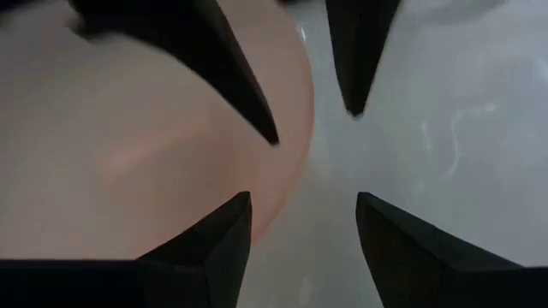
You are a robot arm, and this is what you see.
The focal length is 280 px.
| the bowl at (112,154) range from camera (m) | 0.214 |
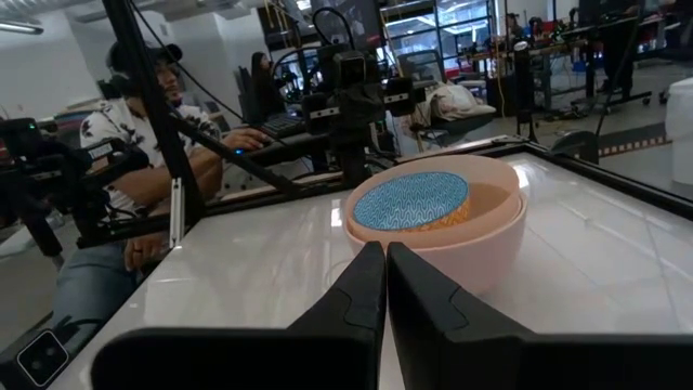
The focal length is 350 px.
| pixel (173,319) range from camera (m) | 0.432 |
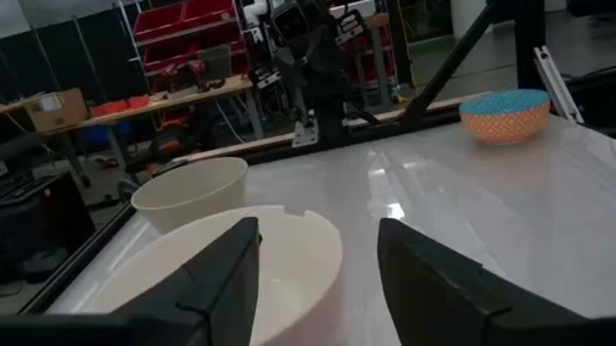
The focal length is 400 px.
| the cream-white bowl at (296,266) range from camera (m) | 0.346 |
